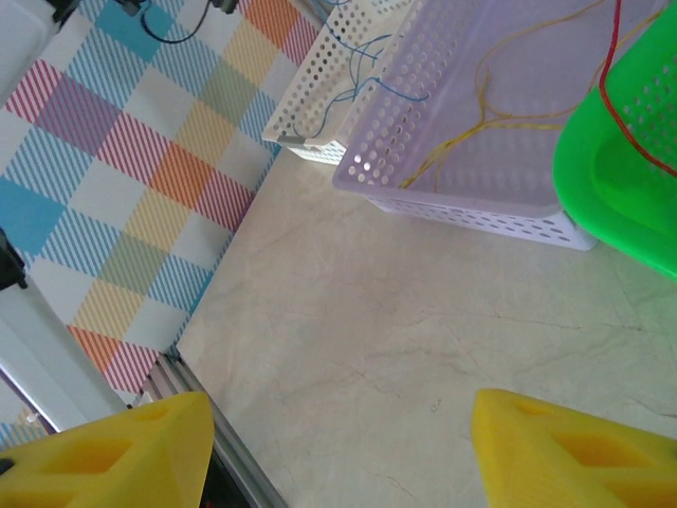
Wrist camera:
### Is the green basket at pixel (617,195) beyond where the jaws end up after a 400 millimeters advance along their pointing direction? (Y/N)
N

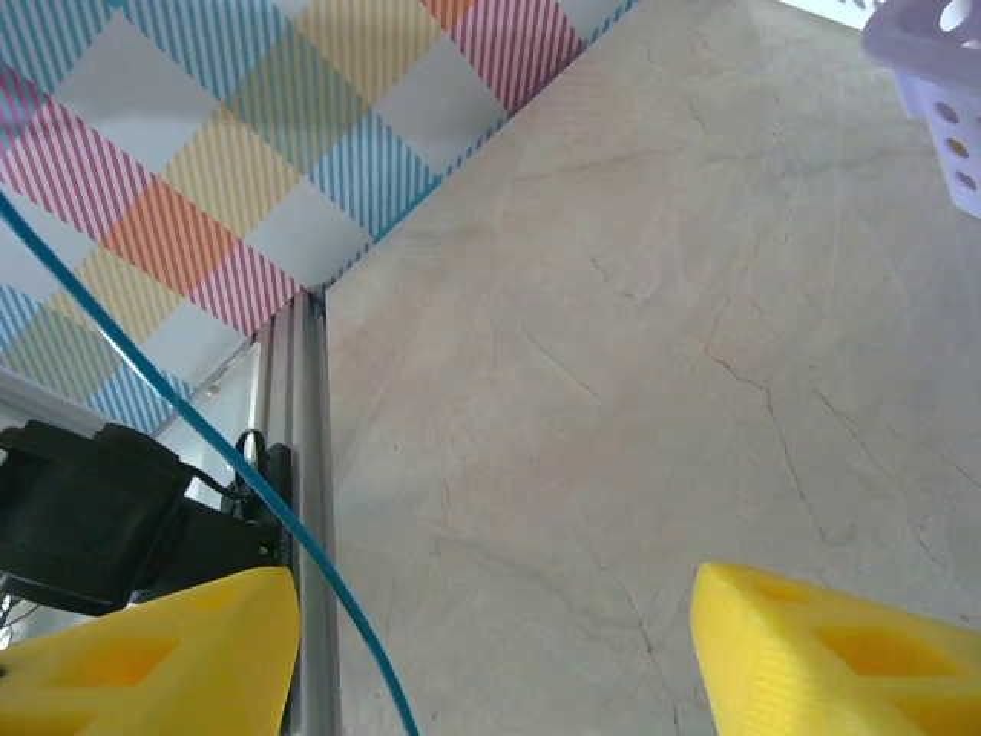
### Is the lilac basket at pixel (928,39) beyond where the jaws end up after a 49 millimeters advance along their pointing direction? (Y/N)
Y

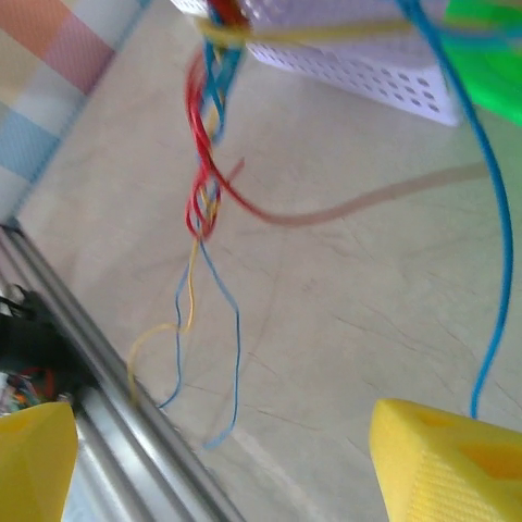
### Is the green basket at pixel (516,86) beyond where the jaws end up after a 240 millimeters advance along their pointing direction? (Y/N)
N

